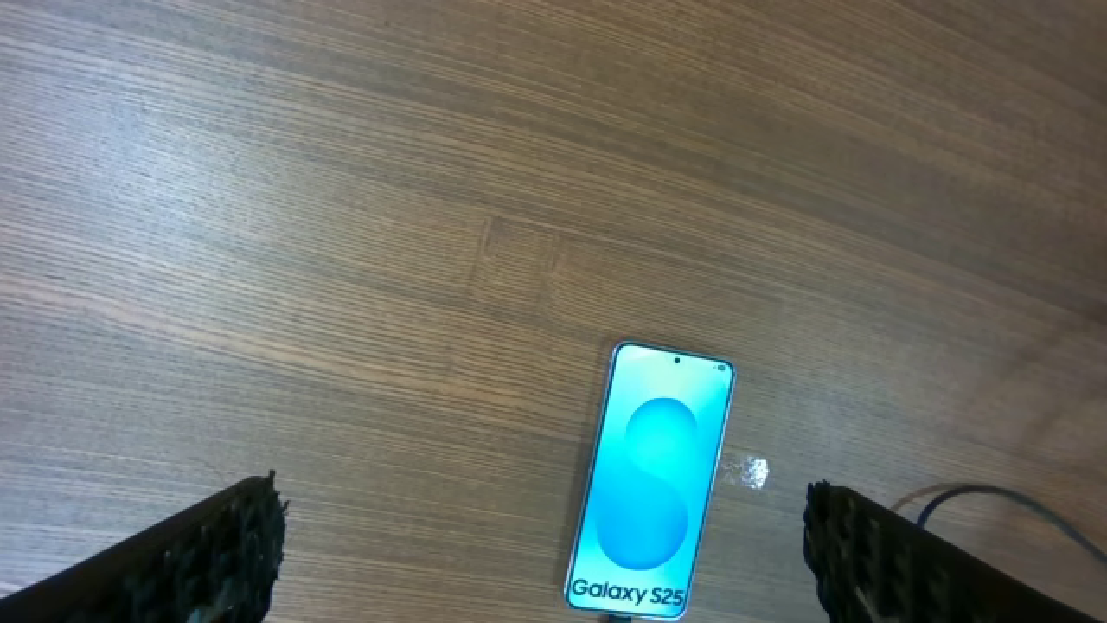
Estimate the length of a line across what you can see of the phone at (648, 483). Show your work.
True span: about 6.7 cm
Edge pixels: (590, 471), (707, 496)
Span in pixels = sqrt((707 - 590)^2 + (496 - 471)^2) = 120 px
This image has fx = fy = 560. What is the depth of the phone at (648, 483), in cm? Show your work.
Depth = focal length * true span / span in pixels = 560 * 6.7 / 120 = 31.3 cm
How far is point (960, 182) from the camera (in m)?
0.342
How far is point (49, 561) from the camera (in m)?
0.256
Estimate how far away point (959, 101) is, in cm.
34.0
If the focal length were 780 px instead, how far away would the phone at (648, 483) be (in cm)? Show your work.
Depth = focal length * true span / span in pixels = 780 * 6.7 / 120 = 43.5 cm
